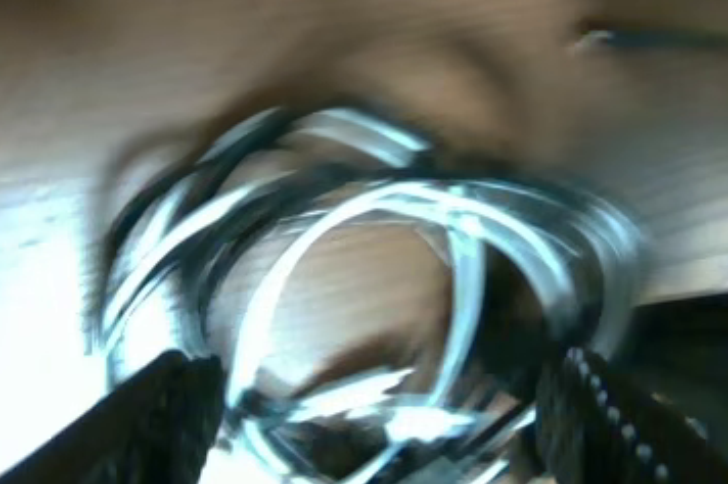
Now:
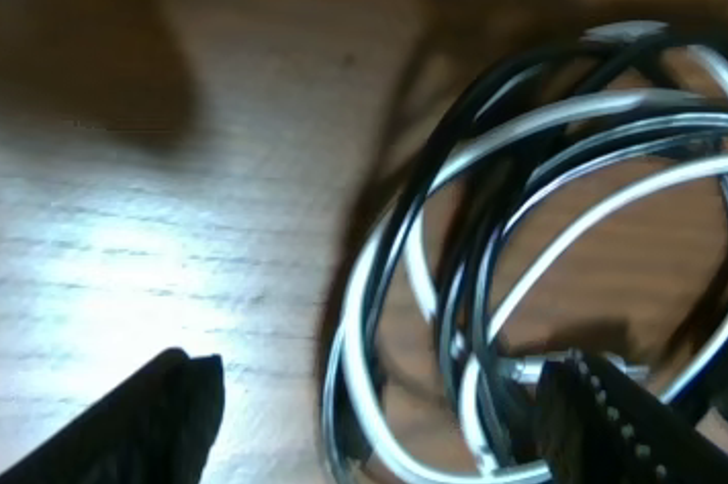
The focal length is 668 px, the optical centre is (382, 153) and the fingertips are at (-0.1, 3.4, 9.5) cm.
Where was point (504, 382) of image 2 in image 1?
[284, 423]
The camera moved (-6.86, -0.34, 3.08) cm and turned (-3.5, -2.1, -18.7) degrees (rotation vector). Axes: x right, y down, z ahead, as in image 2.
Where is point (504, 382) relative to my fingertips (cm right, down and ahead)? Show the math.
Match in image 1: (284, 423)
Lens distortion: small
With the camera's turn undone = (284, 423) rotated by (3.5, 2.1, 18.7) degrees = (238, 336)
Parallax in x = 238 − 504 = -266 px
Pixels from centre = 238 − 382 = -144 px
Depth = (focal length × move right − pixels from centre × move ahead) ÷ parallax = (668 × (-6.86) − (-144) × 3.08) ÷ (-266) = (-4582.48 − (-443.52)) ÷ (-266) = -4138.96 ÷ (-266) = 15.6 cm
Right of the camera = (x − centre x) × depth ÷ focal length = (504 − 382) × 15.6 ÷ 668 = 2.8 cm
Down from the camera = (y − centre y) × depth ÷ focal length = (382 − 153) × 15.6 ÷ 668 = 5.3 cm
Offset = (right, down, depth) − fingertips = (2.8, 5.3, 15.6) − (-0.1, 3.4, 9.5) = (2.9, 1.9, 6.1) cm
Would closing now pinch that exact spot? no
